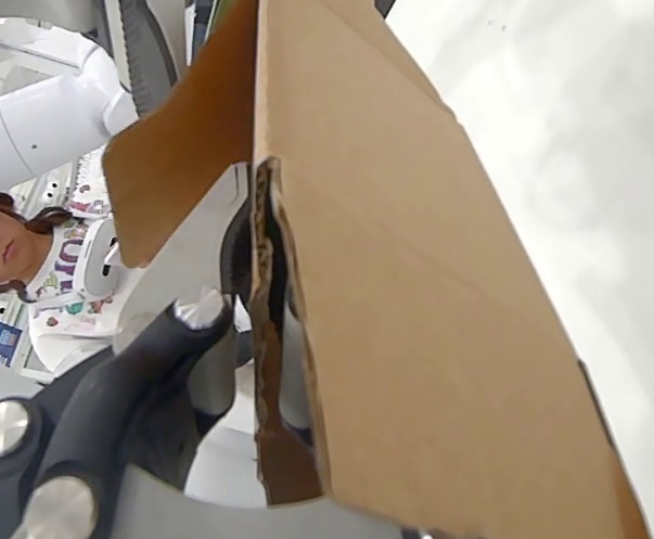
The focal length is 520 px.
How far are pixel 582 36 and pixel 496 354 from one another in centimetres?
28.8

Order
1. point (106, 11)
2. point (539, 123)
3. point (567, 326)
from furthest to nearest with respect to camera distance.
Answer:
point (539, 123) → point (567, 326) → point (106, 11)

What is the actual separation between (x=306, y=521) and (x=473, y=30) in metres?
0.43

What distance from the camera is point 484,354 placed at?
9.4 centimetres

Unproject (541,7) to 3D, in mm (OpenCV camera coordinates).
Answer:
(149, -179, 336)

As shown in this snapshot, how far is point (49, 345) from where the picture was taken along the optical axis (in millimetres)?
964

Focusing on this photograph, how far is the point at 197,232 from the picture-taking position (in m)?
0.10

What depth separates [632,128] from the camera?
0.878 feet

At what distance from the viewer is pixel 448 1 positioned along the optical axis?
456 millimetres

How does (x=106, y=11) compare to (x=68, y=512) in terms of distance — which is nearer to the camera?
(x=68, y=512)

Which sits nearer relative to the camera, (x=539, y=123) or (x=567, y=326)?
(x=567, y=326)

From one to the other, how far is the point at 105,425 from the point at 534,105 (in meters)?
0.34

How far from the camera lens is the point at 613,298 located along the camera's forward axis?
0.895ft

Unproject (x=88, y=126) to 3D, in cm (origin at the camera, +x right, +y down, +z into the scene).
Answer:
(-23.1, -13.5, 46.1)

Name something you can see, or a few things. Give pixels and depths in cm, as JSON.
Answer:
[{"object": "carton panel", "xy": [402, 305], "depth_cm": 8.9}]

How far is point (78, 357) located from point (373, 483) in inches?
39.90

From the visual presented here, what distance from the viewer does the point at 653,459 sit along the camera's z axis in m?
0.25

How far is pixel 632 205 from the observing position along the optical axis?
10.48 inches
